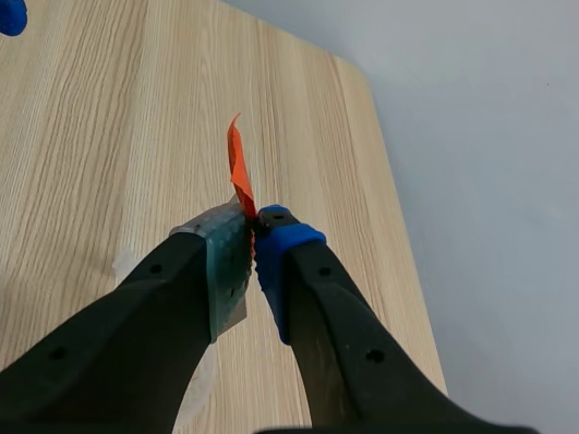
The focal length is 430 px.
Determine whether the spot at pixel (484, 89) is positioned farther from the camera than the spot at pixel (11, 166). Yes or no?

yes

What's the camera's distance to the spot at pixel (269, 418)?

0.385 metres

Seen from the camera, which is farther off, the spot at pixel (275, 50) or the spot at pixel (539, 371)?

the spot at pixel (539, 371)

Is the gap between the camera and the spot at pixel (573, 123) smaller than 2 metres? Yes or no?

yes

